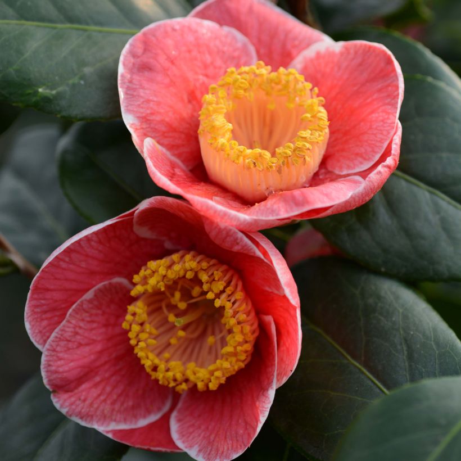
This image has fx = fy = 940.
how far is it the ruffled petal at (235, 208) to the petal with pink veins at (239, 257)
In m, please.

0.010m

